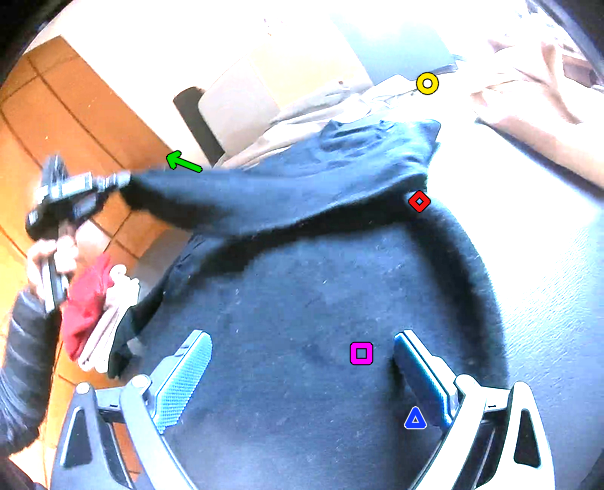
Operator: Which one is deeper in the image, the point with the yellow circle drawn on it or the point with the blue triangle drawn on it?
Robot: The point with the yellow circle drawn on it.
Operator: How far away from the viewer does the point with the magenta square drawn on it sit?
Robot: 134 millimeters.
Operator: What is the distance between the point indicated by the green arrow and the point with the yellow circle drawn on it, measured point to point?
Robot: 1541 millimeters.
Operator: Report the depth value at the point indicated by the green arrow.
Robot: 1287 millimeters.
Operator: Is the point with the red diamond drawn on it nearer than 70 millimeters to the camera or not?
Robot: Nope.
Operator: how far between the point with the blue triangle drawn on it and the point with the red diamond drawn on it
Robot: 151 millimeters.
